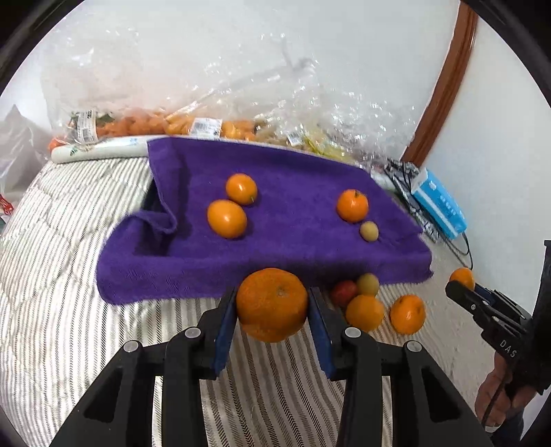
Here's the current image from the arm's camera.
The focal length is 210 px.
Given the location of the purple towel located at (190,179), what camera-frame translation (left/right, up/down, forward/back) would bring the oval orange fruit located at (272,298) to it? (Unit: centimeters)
10.2 cm to the left; 10.3 cm up; 14.1 cm forward
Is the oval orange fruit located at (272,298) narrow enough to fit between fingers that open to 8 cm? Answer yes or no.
yes
